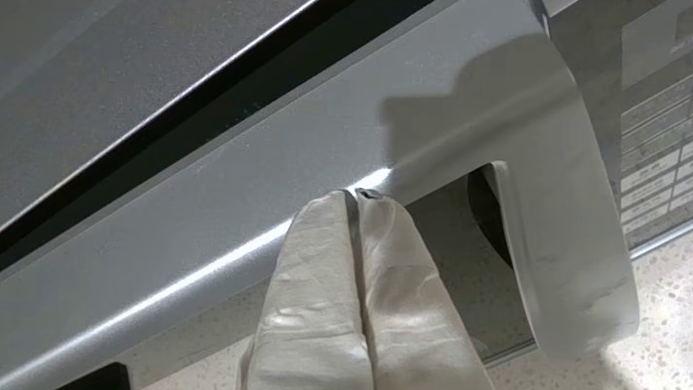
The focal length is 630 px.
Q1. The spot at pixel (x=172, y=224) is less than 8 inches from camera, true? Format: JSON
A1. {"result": true}

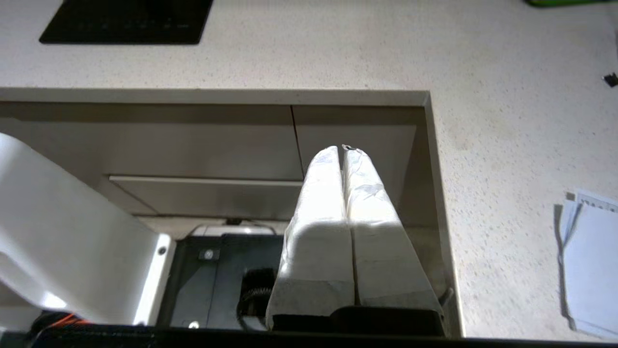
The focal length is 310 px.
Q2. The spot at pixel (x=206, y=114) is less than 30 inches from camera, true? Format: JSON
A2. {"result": true}

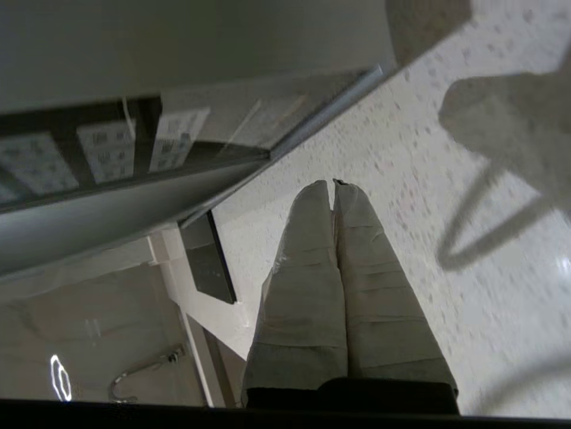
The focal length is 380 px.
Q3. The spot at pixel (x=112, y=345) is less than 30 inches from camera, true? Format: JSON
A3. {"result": false}

